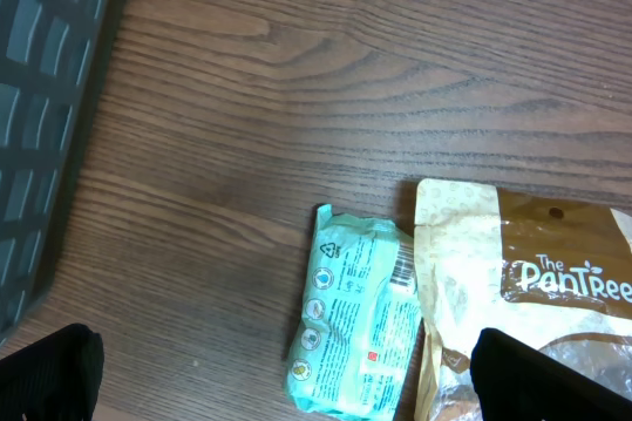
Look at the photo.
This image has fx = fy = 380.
**Is the brown pouch at x=536, y=264 within 0.09m of the gripper's fingertips by straight-line distance?**
no

**With the brown pouch at x=536, y=264 as the goal, is the required motion of the teal packet at x=354, y=341 to the left or to the right in the image?**
right

**Taking the label at x=570, y=264 as reference, does the teal packet at x=354, y=341 lie to the right or left of it in the picture?**
left

**Is the gripper's fingertip position past the teal packet at x=354, y=341 after moving 0.054m forward?**
no

**To get the teal packet at x=354, y=341 onto the label at x=570, y=264, is the required image direction down or up?**
up

**fingertips past the label at x=570, y=264 after moving the gripper 0.07m forward?**
no

